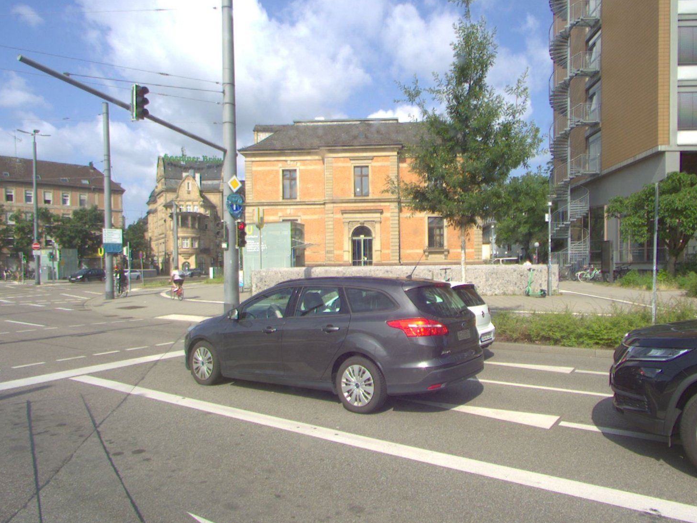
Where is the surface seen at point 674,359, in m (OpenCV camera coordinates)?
(2.56, 0.74, 3.54)

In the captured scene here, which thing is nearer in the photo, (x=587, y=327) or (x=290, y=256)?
(x=587, y=327)

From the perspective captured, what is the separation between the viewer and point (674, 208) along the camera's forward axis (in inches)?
886

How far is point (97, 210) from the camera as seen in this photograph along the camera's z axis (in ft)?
262

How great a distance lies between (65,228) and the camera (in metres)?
78.5

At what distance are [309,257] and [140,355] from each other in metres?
31.2

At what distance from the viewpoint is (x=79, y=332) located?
43.0 ft

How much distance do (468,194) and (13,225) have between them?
8567cm

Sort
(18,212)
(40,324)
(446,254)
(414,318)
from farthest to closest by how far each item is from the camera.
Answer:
(18,212) > (446,254) > (40,324) > (414,318)

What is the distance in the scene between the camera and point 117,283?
30.9m

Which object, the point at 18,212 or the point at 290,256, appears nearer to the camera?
the point at 290,256

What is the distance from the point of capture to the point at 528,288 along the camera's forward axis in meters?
19.8

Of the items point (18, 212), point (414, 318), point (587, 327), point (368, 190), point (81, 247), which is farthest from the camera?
point (81, 247)

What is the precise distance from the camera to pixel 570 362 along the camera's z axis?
26.3 ft

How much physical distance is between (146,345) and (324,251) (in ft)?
98.5

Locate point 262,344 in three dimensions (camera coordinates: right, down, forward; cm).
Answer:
(-109, 103, 611)

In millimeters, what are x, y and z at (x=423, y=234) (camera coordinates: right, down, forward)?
(6337, -2149, 39355)

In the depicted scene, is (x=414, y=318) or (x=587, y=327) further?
(x=587, y=327)

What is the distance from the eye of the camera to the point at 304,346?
5593mm

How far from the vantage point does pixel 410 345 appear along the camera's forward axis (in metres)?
4.85

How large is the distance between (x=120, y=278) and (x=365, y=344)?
26922 millimetres

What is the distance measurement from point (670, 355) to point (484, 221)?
8.31 meters

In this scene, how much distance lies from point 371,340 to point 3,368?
21.8 ft
